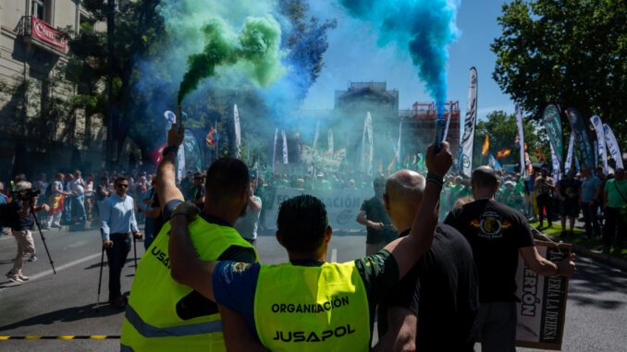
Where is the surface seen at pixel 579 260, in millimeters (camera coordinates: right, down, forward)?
(5982, 1914, 9430)

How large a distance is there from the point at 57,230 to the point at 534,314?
1468 cm

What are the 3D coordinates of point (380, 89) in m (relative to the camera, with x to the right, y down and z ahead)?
(4.79, -6.21, 29.92)

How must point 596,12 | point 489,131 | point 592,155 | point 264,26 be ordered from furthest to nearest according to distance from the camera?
point 489,131
point 596,12
point 592,155
point 264,26

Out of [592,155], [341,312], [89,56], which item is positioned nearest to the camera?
[341,312]

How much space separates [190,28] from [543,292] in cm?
711

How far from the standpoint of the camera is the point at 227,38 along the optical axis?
5.94 m

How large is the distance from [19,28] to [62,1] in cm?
454

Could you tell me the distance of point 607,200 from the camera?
9922 millimetres

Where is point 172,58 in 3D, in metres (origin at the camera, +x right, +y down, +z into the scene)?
(-6.44, -5.36, 19.14)

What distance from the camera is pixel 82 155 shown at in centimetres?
2908

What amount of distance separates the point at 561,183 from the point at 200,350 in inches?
555

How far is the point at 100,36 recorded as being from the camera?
23.9 meters

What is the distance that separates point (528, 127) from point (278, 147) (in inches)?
2187

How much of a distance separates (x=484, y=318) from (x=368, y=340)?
1.60 metres

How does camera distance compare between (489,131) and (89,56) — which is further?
(489,131)

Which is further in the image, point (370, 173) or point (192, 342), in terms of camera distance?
point (370, 173)

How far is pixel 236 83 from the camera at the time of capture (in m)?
17.9

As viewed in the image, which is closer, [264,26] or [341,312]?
[341,312]

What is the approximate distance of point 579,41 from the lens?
19719 millimetres

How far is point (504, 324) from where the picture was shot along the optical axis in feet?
9.12

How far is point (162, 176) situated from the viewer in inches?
90.4

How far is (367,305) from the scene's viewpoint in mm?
1512
